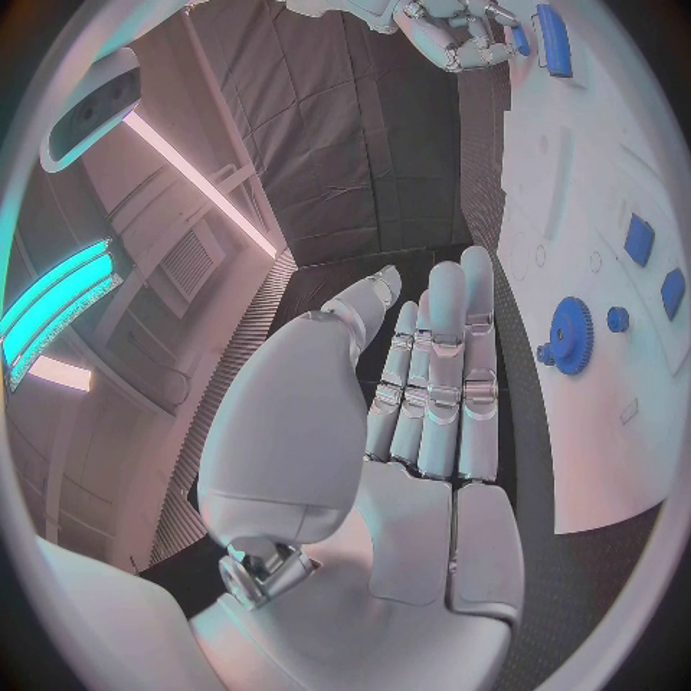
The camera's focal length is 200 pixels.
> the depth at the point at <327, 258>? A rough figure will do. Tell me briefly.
Looks like 1.40m.
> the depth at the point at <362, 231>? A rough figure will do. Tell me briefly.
Looks like 1.18m.
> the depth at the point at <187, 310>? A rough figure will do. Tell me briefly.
Looks like 1.31m.
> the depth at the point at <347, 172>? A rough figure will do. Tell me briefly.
Looks like 0.93m.
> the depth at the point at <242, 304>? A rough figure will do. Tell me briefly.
Looks like 1.50m.
